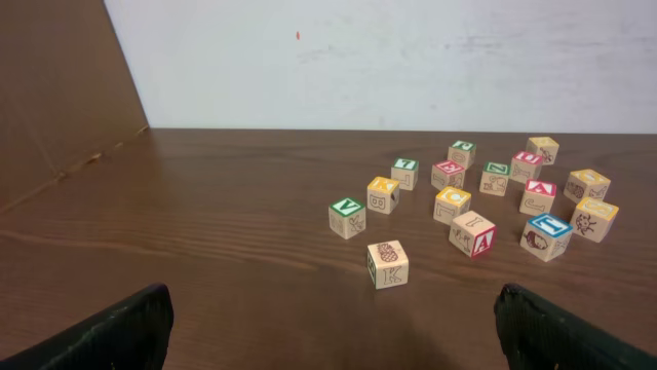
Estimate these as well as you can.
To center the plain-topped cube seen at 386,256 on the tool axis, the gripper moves 5.0 centimetres to the right and 11.5 centimetres down.
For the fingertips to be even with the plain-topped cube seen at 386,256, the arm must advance 16.8 centimetres.
